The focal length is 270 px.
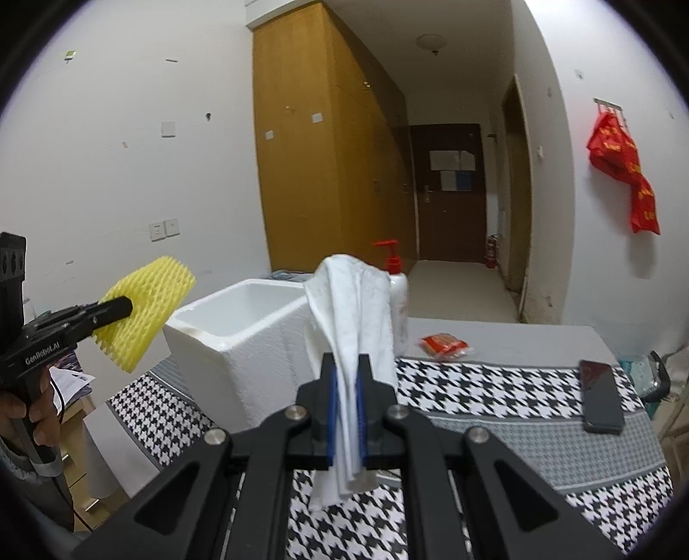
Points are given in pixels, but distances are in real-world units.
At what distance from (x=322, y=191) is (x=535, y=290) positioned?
1.609 m

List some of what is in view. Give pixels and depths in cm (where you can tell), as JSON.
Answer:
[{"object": "box", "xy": [241, 345], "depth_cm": 22.2}, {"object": "bench", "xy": [538, 435], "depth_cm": 22.7}, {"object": "dark phone", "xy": [601, 396]}, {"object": "small red packet", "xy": [444, 345], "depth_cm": 42.3}]

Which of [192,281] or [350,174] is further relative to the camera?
[350,174]

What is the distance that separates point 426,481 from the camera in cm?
4.6

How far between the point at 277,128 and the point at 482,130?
2989 millimetres

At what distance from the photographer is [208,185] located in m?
1.238

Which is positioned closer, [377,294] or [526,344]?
[377,294]

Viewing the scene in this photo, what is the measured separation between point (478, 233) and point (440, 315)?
1952mm

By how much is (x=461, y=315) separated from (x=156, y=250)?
2.249 metres

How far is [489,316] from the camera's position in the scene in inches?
80.19

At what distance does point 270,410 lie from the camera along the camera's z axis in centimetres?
25.6

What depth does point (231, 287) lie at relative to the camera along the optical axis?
39.2cm

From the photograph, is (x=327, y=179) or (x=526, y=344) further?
(x=327, y=179)

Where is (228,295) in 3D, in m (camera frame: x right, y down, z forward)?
(-0.179, 0.003, 0.380)

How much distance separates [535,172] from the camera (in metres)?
1.362

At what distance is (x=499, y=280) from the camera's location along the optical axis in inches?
111.04

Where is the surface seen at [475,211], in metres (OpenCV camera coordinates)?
(1.855, -1.161, 3.297)

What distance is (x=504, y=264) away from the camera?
2684 millimetres
